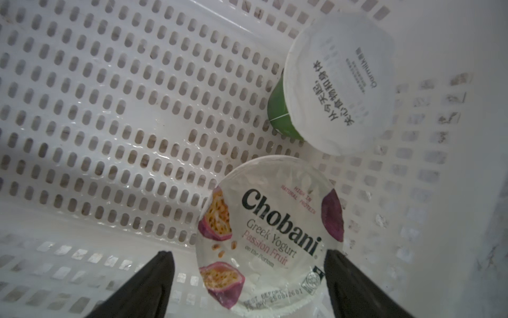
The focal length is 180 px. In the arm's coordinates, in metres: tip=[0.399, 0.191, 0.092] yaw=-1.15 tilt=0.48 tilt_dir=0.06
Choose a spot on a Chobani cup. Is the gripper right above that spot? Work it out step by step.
Chobani cup: at (269, 234)
Going straight down, the gripper lands at: (248, 249)
Gap right in the image ≈ 0.013 m
Gap up in the image ≈ 0.007 m
Image right, in the arm's axes = (cos(yaw), sin(yaw)) = (cos(-1.15), sin(-1.15)) = (0.408, -0.913)
Image up, in the arm's axes = (-sin(yaw), cos(yaw)) = (0.913, 0.408)
Move = gap right · image right + gap up · image up = 0.013 · (0.408, -0.913) + 0.007 · (0.913, 0.408) = (0.012, -0.009) m
Target = tip + move = (0.399, 0.191) + (0.012, -0.009) = (0.411, 0.182) m
Length of the move = √(0.012² + (-0.009)²) = 0.015 m
Lined up (within 0.02 m)? 0.015 < 0.02, so yes
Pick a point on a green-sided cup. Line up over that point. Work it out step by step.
Green-sided cup: at (330, 96)
Going straight down, the gripper lands at: (248, 249)
Gap right in the image ≈ 0.042 m
Gap up in the image ≈ 0.081 m
Image right, in the arm's axes = (cos(yaw), sin(yaw)) = (cos(-1.15), sin(-1.15)) = (0.408, -0.913)
Image up, in the arm's axes = (-sin(yaw), cos(yaw)) = (0.913, 0.408)
Move = gap right · image right + gap up · image up = 0.042 · (0.408, -0.913) + 0.081 · (0.913, 0.408) = (0.091, -0.005) m
Target = tip + move = (0.399, 0.191) + (0.091, -0.005) = (0.490, 0.186) m
Length of the move = √(0.091² + (-0.005)²) = 0.091 m
Lined up already (within 0.02 m)? 0.091 ≥ 0.02, so no
